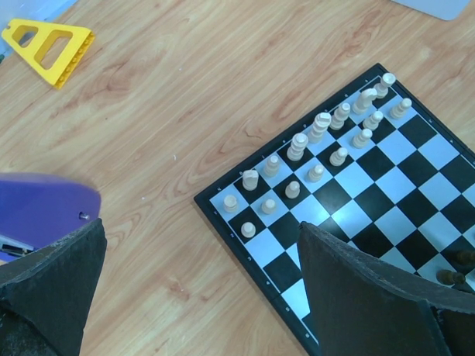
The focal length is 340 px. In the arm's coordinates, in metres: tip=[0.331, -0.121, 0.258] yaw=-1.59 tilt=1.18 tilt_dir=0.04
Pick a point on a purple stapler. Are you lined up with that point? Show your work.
Purple stapler: at (21, 209)
Going straight down, the gripper lands at: (233, 264)
Gap right in the image: about -0.179 m
Gap up in the image: about 0.040 m
Image right, in the arm's axes = (cos(yaw), sin(yaw)) = (cos(-1.59), sin(-1.59)) = (-0.019, -1.000)
Image up, in the arm's axes = (-sin(yaw), cos(yaw)) = (1.000, -0.019)
Move = gap right * image right + gap up * image up = -0.179 * (-0.019, -1.000) + 0.040 * (1.000, -0.019) = (0.043, 0.178) m
New position = tip + move = (0.331, -0.121) + (0.043, 0.178) = (0.374, 0.057) m
Distance to move = sqrt(0.043^2 + 0.178^2) = 0.183 m
Lined up (within 0.02 m)? 0.183 >= 0.02, so no
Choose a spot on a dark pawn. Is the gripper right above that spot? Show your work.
Dark pawn: at (448, 277)
Going straight down, the gripper lands at: (233, 264)
Gap right in the image: about 0.215 m
Gap up in the image: about -0.015 m
Image right, in the arm's axes = (cos(yaw), sin(yaw)) = (cos(-1.59), sin(-1.59)) = (-0.019, -1.000)
Image up, in the arm's axes = (-sin(yaw), cos(yaw)) = (1.000, -0.019)
Move = gap right * image right + gap up * image up = 0.215 * (-0.019, -1.000) + (-0.015) * (1.000, -0.019) = (-0.019, -0.215) m
New position = tip + move = (0.331, -0.121) + (-0.019, -0.215) = (0.312, -0.336) m
Distance to move = sqrt((-0.019)^2 + (-0.215)^2) = 0.216 m
Lined up (within 0.02 m)? 0.216 >= 0.02, so no
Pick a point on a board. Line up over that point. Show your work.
Board: at (414, 197)
Going straight down, the gripper lands at: (233, 264)
Gap right in the image: about 0.200 m
Gap up in the image: about 0.070 m
Image right, in the arm's axes = (cos(yaw), sin(yaw)) = (cos(-1.59), sin(-1.59)) = (-0.019, -1.000)
Image up, in the arm's axes = (-sin(yaw), cos(yaw)) = (1.000, -0.019)
Move = gap right * image right + gap up * image up = 0.200 * (-0.019, -1.000) + 0.070 * (1.000, -0.019) = (0.066, -0.201) m
New position = tip + move = (0.331, -0.121) + (0.066, -0.201) = (0.397, -0.322) m
Distance to move = sqrt(0.066^2 + (-0.201)^2) = 0.212 m
Lined up to begin with (within 0.02 m)? 0.212 >= 0.02, so no
